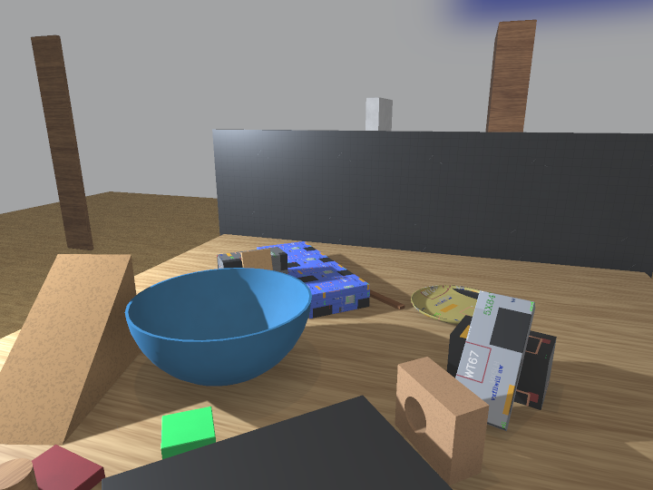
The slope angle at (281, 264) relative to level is 90°.
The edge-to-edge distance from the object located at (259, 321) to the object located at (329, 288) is 57 mm.
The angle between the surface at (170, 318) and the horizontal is 61°.
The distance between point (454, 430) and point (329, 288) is 330 mm.
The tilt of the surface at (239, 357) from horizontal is 72°.
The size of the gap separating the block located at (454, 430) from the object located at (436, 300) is 194 mm.
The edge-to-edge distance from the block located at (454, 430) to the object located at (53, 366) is 294 mm.
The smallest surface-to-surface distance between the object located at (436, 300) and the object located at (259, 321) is 187 mm.
